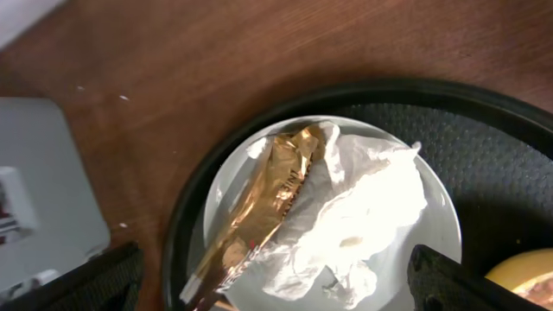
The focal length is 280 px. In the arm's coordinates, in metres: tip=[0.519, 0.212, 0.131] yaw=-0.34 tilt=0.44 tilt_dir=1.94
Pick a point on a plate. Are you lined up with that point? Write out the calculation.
Plate: pixel (435, 232)
Where the gripper would land: (317, 194)
Offset right in the picture ≈ 0.078 m
Offset up in the picture ≈ -0.029 m
Picture right, in the arm's axes = (cos(yaw), sin(yaw)) = (cos(-0.34), sin(-0.34)) = (0.943, -0.333)
Picture up, in the arm's axes = (-sin(yaw), cos(yaw)) = (0.333, 0.943)
Move = offset right × picture right + offset up × picture up = 0.078 × (0.943, -0.333) + (-0.029) × (0.333, 0.943) = (0.064, -0.053) m
Target = tip + move = (0.519, 0.212) + (0.064, -0.053) = (0.583, 0.159) m
Distance to move = √(0.064² + (-0.053)²) = 0.083 m
Lined up (within 0.02 m)? 0.083 ≥ 0.02, so no
